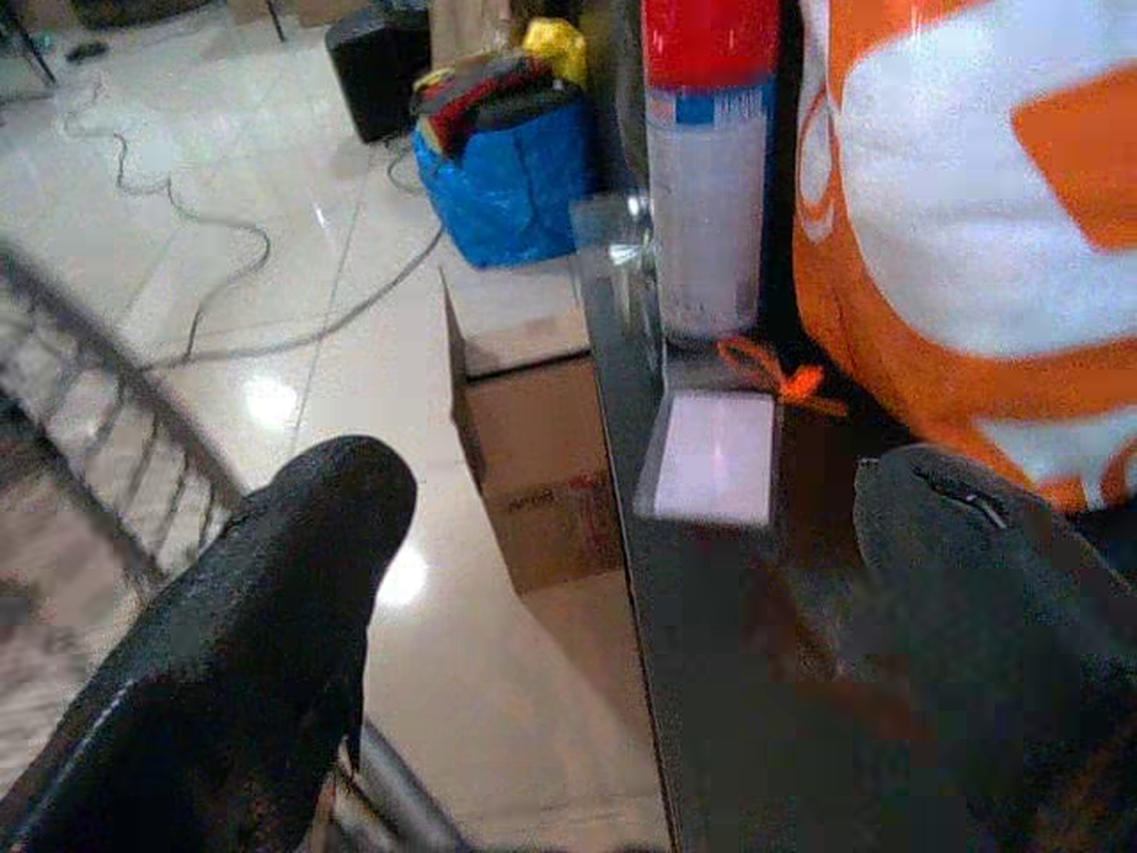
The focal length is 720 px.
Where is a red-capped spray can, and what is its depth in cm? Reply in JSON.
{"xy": [707, 48], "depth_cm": 29.2}
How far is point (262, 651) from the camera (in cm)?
6.4
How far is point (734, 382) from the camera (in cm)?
38.8
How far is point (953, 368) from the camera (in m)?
0.265
